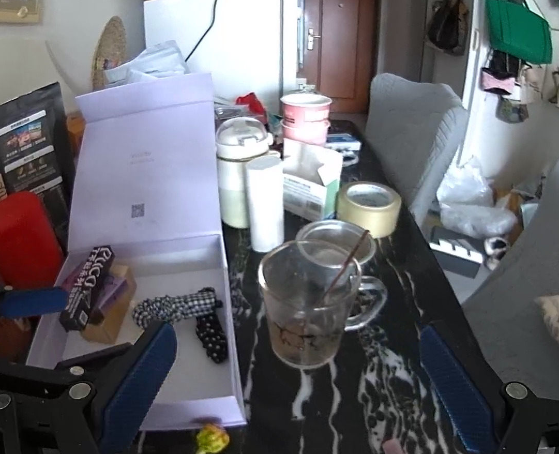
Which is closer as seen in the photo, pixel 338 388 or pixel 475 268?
pixel 338 388

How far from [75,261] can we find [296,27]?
91.6 centimetres

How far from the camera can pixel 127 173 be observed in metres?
0.42

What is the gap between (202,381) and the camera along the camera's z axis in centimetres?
28.9

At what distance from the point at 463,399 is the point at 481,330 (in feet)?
1.64

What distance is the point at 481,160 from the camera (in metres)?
1.77

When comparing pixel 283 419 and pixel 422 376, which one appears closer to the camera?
pixel 283 419

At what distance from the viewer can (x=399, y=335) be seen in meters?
0.33

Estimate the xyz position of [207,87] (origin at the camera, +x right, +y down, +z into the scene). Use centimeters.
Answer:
(-11.4, -21.6, 45.1)

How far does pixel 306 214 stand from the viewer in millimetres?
522

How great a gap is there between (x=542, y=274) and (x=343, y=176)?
0.45 meters

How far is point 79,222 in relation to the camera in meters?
0.39

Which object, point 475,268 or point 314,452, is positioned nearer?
point 314,452

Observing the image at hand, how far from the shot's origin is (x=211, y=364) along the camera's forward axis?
12.00 inches

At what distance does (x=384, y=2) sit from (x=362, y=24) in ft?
1.35

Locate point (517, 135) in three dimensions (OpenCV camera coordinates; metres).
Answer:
(1.575, -0.621, 1.622)

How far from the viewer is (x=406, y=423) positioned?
243 mm

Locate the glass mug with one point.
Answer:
(310,302)
